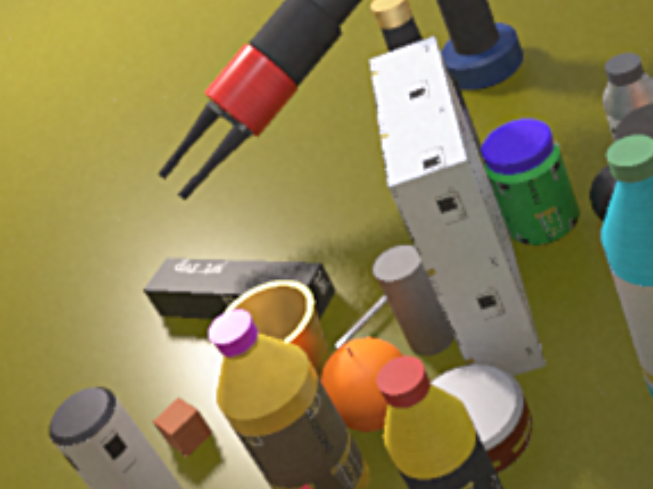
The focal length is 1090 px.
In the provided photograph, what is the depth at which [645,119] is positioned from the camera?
29.90 inches

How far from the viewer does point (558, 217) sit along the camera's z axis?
91.5cm

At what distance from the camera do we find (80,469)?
0.790 meters

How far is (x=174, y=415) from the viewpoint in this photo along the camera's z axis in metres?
0.909

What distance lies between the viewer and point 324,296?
0.981m

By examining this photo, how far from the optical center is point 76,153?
1419 millimetres
